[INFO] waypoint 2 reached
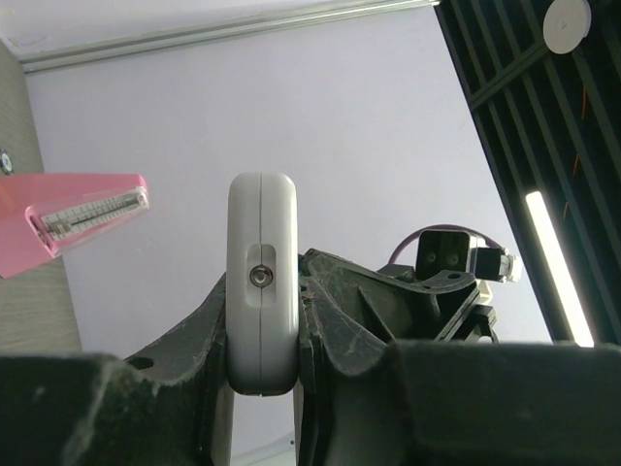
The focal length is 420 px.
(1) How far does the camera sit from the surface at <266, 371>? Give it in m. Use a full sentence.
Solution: Judging by eye, the surface at <266, 371> is 0.09 metres from the camera.
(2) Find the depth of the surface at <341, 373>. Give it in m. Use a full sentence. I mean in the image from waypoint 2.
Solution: The distance between the lens and the surface at <341, 373> is 0.06 metres.
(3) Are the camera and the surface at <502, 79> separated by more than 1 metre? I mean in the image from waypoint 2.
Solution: yes
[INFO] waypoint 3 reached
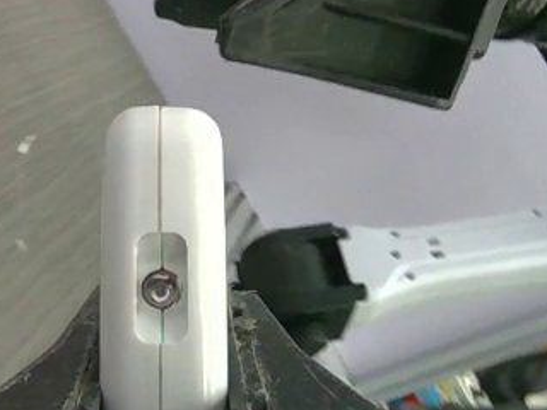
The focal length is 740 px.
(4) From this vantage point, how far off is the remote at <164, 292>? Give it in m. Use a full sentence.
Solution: The remote at <164, 292> appears at a camera distance of 0.10 metres.
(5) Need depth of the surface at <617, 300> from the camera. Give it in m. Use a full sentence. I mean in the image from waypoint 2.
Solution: The camera is separated from the surface at <617, 300> by 2.09 metres.
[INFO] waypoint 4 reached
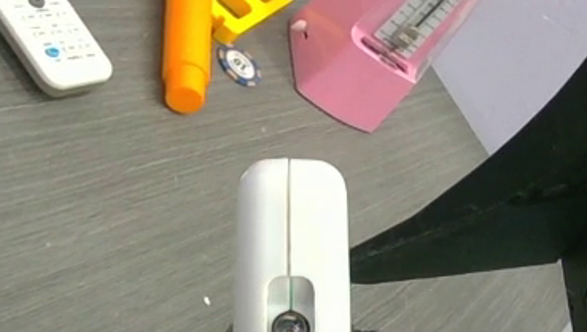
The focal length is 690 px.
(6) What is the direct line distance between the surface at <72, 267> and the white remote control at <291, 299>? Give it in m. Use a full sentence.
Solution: The segment joining the surface at <72, 267> and the white remote control at <291, 299> has a length of 0.28 metres.
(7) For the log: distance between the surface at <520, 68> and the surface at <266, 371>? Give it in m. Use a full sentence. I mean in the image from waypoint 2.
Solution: A straight line from the surface at <520, 68> to the surface at <266, 371> would be 2.52 metres long.
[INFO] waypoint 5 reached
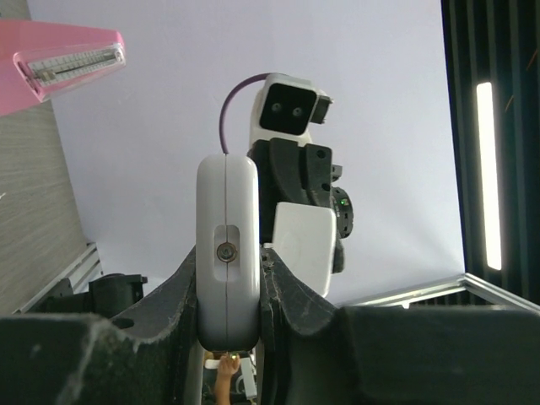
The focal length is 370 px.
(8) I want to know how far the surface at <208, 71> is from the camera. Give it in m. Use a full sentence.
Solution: The surface at <208, 71> sits 0.82 metres from the camera.
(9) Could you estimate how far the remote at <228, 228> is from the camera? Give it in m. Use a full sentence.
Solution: In this image, the depth of the remote at <228, 228> is roughly 0.10 metres.
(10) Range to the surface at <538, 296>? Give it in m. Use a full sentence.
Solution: The depth of the surface at <538, 296> is 2.31 metres.
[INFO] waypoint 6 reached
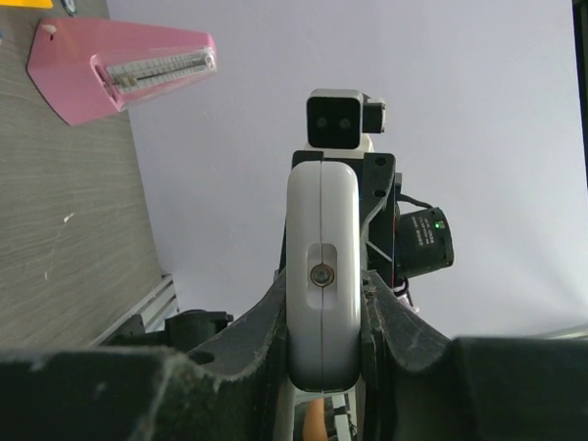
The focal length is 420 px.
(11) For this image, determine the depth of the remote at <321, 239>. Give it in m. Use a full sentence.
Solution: From the viewpoint of this photo, the remote at <321, 239> is 0.10 metres away.
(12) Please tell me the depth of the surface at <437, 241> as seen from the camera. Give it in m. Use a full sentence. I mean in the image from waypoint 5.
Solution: The surface at <437, 241> sits 0.99 metres from the camera.
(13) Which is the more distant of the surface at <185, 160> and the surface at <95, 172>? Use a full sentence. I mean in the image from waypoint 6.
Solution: Depth comparison of the surface at <185, 160> and the surface at <95, 172>: the farther is the surface at <185, 160>.
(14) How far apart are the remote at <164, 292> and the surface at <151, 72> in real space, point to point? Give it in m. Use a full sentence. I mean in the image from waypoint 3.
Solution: Measured point to point, the remote at <164, 292> and the surface at <151, 72> are 0.73 metres apart.
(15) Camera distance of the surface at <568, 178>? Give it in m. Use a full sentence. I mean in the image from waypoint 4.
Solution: The range from the camera to the surface at <568, 178> is 0.17 metres.
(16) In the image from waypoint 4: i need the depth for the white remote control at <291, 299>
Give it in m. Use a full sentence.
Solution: Along the camera's viewing axis, the white remote control at <291, 299> is 0.09 metres out.
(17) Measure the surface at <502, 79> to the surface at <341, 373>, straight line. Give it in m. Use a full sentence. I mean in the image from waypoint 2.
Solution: Between the surface at <502, 79> and the surface at <341, 373>, the distance is 2.63 metres.
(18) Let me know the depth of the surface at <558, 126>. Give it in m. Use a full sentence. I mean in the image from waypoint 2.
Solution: Relative to the camera, the surface at <558, 126> sits at a depth of 2.17 metres.
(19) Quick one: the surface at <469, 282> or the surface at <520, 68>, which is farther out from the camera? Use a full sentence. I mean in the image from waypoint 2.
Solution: Out of the surface at <520, 68> and the surface at <469, 282>, the one further from the camera is the surface at <520, 68>.
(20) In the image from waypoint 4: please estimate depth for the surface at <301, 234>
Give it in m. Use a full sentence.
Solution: The estimated depth of the surface at <301, 234> from the camera is 0.10 metres.
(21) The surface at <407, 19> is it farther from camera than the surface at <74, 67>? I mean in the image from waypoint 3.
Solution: no
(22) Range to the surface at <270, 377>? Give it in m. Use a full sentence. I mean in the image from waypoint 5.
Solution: The estimated depth of the surface at <270, 377> from the camera is 0.09 metres.
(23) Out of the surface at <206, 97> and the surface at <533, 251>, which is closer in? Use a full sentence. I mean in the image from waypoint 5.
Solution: Between the surface at <206, 97> and the surface at <533, 251>, the lens is nearest to the surface at <206, 97>.
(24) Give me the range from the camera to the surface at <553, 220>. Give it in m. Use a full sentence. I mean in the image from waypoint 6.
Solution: The estimated depth of the surface at <553, 220> from the camera is 0.87 metres.
